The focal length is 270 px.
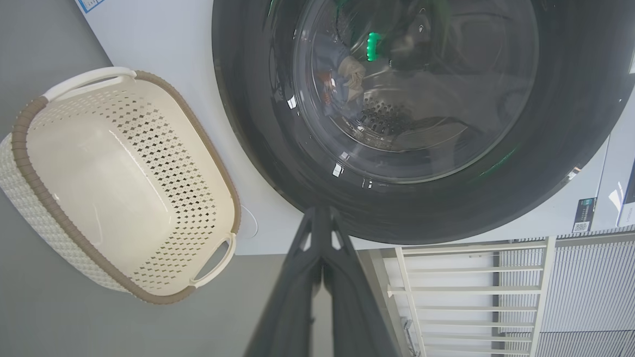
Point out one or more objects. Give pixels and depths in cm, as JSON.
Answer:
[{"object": "door", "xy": [433, 215], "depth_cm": 36.3}]

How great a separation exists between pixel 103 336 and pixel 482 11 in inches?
24.71

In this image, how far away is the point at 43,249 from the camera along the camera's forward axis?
32.8cm

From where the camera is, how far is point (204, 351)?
0.51 metres

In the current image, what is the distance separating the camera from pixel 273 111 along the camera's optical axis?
353 mm

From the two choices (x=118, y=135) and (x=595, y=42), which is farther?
(x=118, y=135)

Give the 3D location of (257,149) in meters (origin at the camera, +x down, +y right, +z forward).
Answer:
(-0.040, -0.084, 0.381)

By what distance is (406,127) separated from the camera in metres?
0.36

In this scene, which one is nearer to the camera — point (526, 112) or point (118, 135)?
point (526, 112)

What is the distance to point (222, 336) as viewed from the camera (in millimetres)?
558

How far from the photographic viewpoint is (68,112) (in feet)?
1.09

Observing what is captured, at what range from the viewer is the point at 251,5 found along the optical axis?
11.49 inches

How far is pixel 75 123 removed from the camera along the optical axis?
377 mm

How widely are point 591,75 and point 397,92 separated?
0.20 metres

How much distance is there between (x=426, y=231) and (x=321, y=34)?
0.30 meters

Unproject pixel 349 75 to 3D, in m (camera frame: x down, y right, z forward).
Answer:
(-0.138, 0.044, 0.351)

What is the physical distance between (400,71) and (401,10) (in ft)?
0.23
